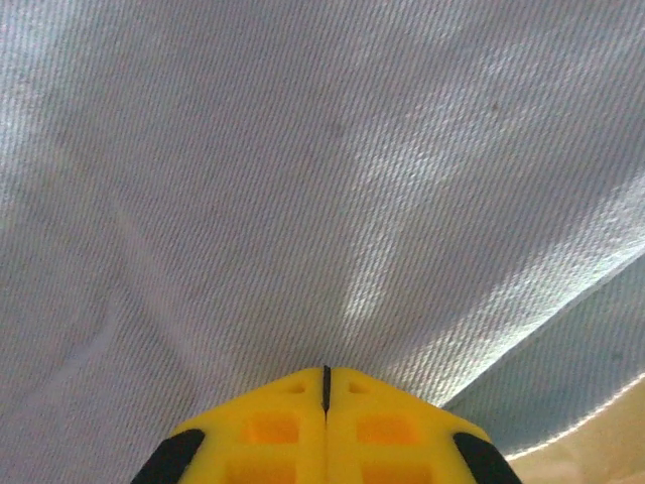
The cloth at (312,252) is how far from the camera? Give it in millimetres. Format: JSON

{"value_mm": 99}

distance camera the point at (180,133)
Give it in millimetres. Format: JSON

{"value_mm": 105}

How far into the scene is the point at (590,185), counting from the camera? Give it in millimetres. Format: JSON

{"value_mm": 84}

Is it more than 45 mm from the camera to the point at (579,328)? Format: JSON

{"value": true}

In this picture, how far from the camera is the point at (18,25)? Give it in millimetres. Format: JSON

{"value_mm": 106}

